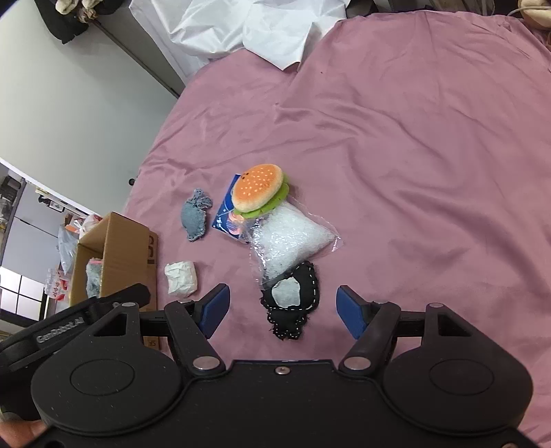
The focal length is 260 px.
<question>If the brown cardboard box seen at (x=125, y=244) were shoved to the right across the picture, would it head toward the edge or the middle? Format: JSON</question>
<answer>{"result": "the middle"}</answer>
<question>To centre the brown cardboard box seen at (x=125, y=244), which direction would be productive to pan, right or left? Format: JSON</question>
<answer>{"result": "left"}</answer>
